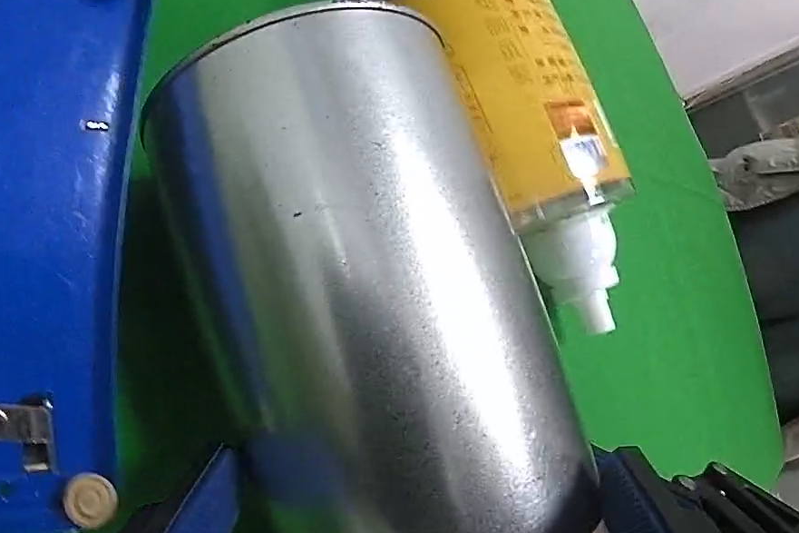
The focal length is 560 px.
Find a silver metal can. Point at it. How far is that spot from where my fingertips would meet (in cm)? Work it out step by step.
Where the fingertips would meet: at (416, 439), depth ≈ 13.1 cm
Silver metal can: at (348, 248), depth ≈ 10.0 cm
Ahead = object depth - fingertip depth = 10.0 - 13.1 = -3.1 cm
Right of the fingertips ≈ -1.2 cm
Down from the fingertips ≈ -4.3 cm
Total distance = √(ahead² + right² + down²) = √((-3.1)² + (-1.2)² + (-4.3)²) = 5.4 cm
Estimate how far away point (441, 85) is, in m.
0.118
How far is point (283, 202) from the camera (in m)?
0.101
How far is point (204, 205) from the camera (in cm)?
10.6
